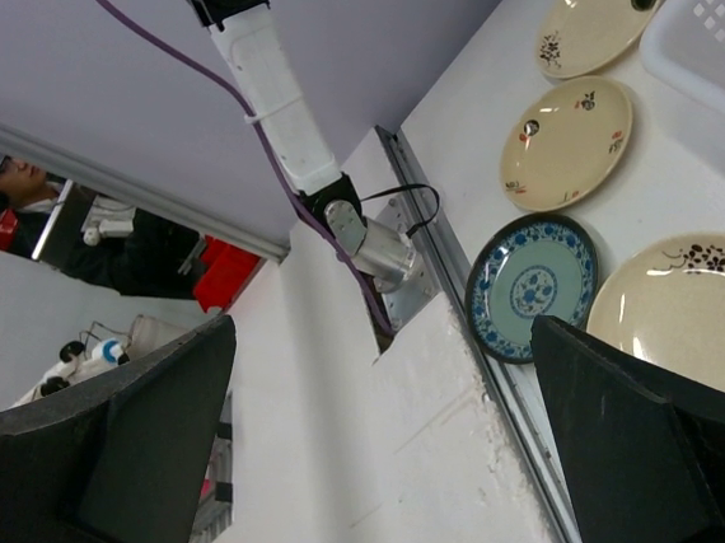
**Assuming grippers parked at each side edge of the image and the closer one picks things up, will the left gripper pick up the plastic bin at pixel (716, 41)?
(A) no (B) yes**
(A)

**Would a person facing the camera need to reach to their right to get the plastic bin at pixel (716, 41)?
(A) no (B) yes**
(A)

